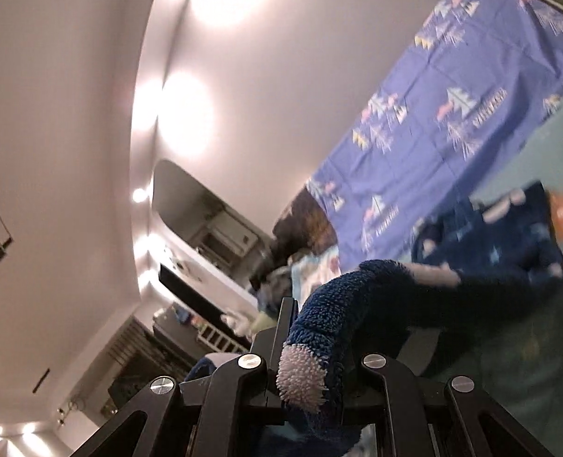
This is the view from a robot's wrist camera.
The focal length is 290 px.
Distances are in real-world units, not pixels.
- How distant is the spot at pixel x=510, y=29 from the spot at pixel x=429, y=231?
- 0.85 meters
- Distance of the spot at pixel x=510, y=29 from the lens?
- 0.57 meters
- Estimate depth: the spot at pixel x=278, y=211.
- 2.16 meters
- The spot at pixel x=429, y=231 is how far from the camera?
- 0.57 meters
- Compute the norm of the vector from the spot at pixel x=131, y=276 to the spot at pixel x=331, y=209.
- 3.72 meters
